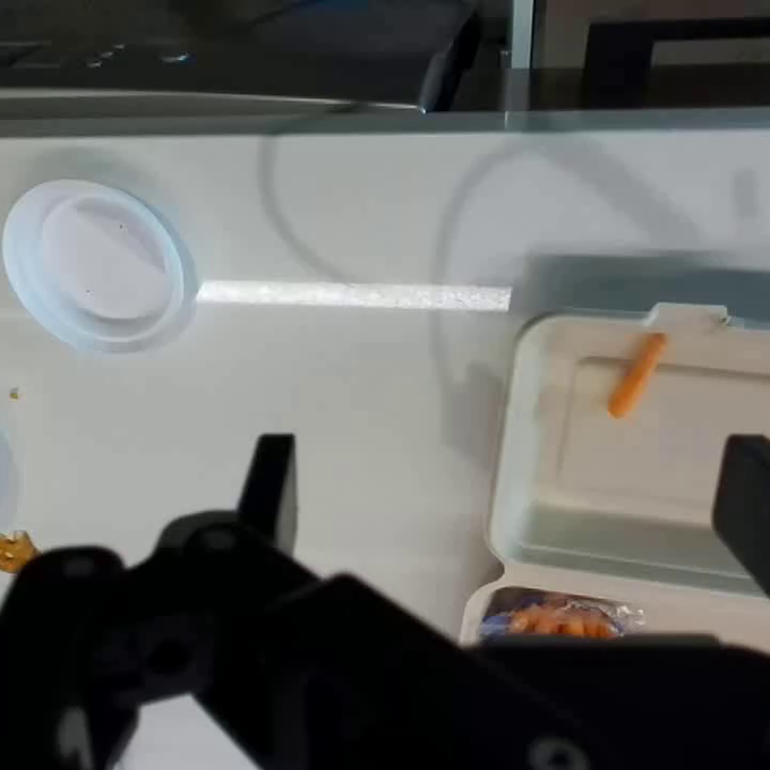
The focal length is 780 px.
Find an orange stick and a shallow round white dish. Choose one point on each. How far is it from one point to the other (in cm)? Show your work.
Orange stick: at (629, 391), depth ≈ 37.9 cm
Shallow round white dish: at (96, 263), depth ≈ 41.2 cm
Offset in the image plane ≈ 27.6 cm
Depth offset = 41.2 - 37.9 = 3.3 cm
Total distance = sqrt(offset in the image plane^2 + depth offset^2) = sqrt(27.6^2 + 3.3^2) = 27.8 cm
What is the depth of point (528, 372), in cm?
37.4
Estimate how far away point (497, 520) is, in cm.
40.2
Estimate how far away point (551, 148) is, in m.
0.34
